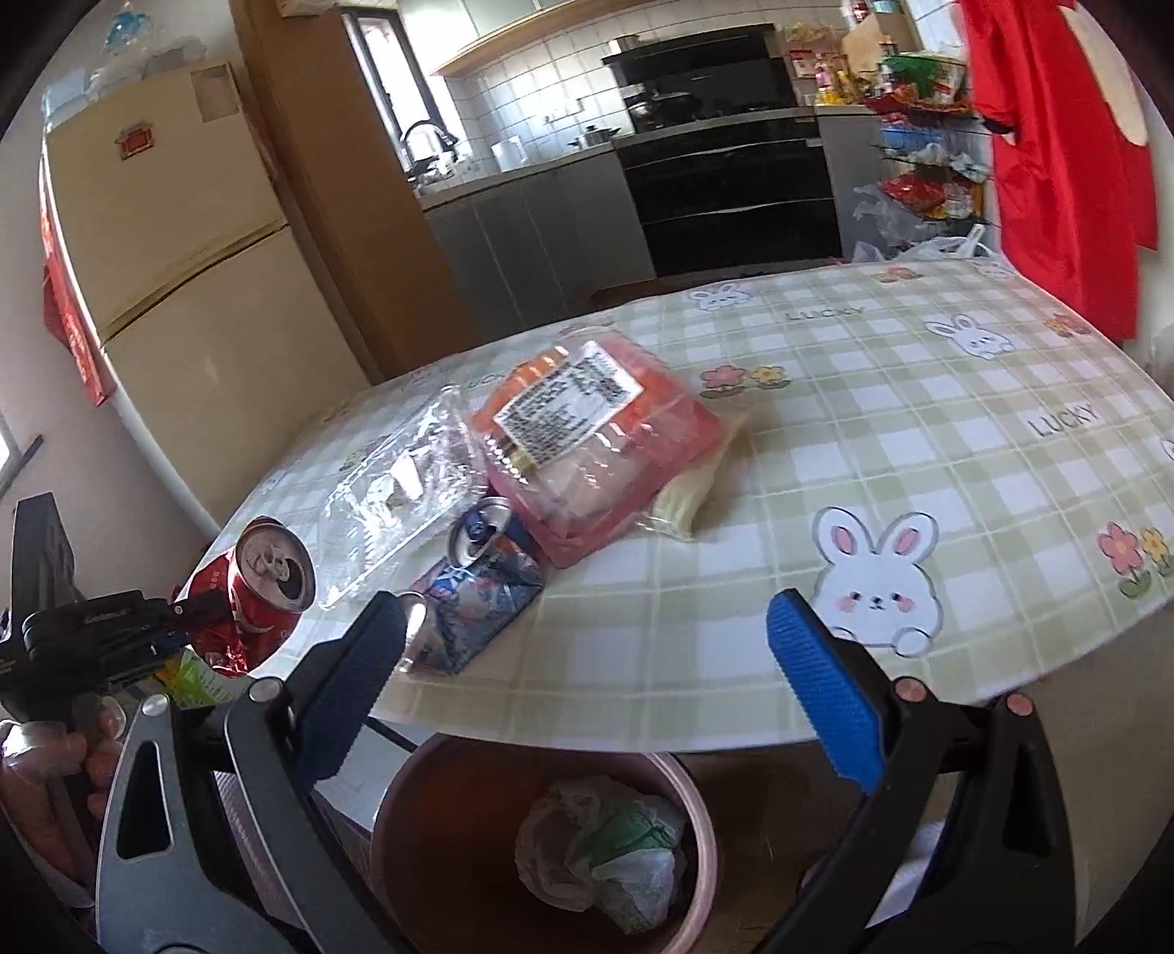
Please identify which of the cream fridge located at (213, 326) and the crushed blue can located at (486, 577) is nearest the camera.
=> crushed blue can
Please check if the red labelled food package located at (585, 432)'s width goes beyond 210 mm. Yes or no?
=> No
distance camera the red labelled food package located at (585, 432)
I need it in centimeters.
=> 26.8
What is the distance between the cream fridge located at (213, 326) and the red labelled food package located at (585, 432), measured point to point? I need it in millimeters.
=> 768
